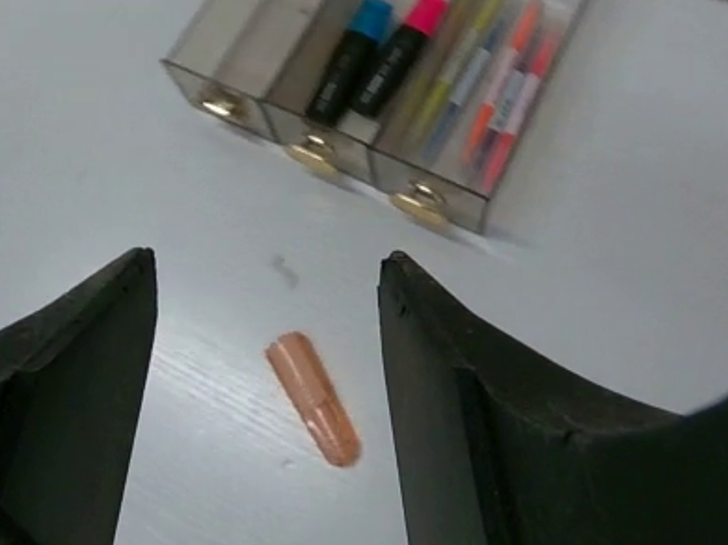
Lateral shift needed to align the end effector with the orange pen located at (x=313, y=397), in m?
Right 0.017 meters.
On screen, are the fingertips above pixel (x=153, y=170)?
No.
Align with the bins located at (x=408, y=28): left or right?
Right.
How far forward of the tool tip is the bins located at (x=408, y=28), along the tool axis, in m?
0.341 meters.
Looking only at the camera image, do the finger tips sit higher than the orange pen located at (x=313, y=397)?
Yes.
